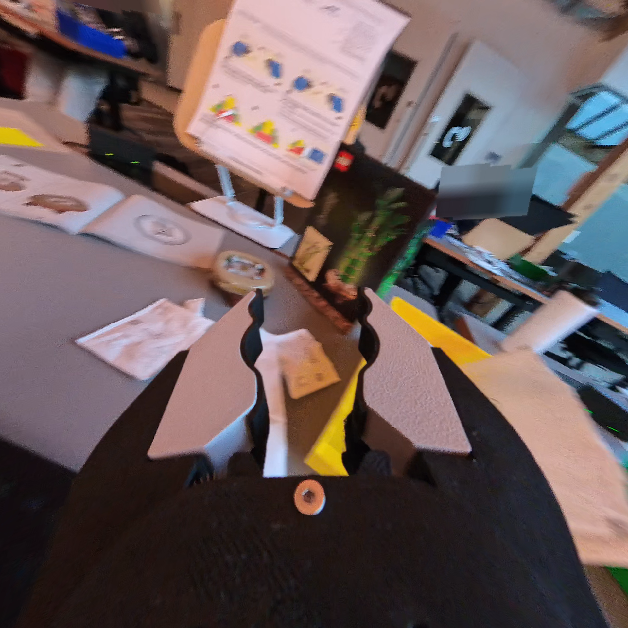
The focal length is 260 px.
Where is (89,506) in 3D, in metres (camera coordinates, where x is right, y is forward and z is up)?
(-0.045, 0.052, -0.038)

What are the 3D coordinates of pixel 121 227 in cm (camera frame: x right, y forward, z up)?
(-32.1, 44.0, 14.5)

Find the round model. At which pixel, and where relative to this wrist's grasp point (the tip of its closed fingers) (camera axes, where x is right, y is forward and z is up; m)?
(243, 271), offset (-0.112, 0.270, 0.054)

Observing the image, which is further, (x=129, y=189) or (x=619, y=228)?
(x=619, y=228)

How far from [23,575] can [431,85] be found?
193.09 inches

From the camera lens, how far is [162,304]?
35.6 cm

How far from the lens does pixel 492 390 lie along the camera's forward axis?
33.3 centimetres

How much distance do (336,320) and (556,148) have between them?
4.735 m

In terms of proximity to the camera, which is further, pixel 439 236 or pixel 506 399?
pixel 439 236

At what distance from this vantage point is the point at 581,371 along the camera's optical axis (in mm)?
2431

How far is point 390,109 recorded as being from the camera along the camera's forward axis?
11.970 feet

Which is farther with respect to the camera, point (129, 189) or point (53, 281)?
point (129, 189)

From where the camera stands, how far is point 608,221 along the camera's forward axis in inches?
123.64

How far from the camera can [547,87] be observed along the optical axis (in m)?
3.267

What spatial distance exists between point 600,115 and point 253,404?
5.127 metres

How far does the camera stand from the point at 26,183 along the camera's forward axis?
1.438 feet

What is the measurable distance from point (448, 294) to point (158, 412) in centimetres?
257.8

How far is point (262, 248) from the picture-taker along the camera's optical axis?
609 mm
